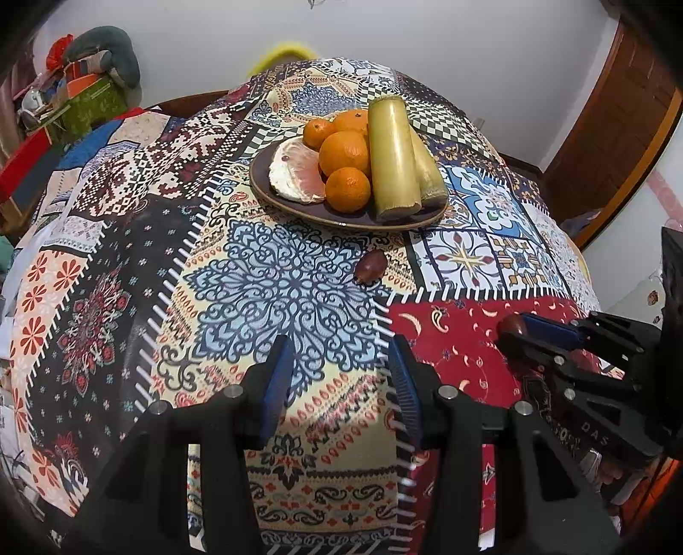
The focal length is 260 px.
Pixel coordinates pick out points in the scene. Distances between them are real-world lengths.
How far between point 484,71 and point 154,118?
173.8cm

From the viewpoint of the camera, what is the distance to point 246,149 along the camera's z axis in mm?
273

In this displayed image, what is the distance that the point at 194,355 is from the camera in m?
0.123

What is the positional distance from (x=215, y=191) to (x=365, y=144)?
0.452 feet

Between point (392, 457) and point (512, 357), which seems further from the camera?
point (512, 357)

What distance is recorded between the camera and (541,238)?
0.902ft

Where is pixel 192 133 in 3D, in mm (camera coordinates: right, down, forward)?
(-180, -170, 245)

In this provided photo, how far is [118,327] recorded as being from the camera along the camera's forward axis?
0.118 metres

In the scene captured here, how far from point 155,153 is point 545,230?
1.717 ft

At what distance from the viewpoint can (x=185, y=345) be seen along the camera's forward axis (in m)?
0.124

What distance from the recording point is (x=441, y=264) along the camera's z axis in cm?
19.9

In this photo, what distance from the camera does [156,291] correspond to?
13.7 centimetres

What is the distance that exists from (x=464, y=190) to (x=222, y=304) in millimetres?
282

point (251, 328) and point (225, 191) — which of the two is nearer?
point (251, 328)

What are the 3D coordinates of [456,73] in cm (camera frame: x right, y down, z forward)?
(67.9, -120.2, 111.2)

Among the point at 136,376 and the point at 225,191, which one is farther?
the point at 225,191

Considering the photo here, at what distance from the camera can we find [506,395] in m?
0.131

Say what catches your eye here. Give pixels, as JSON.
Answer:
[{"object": "brown plate", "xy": [295, 206]}, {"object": "wooden door", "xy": [632, 127]}]
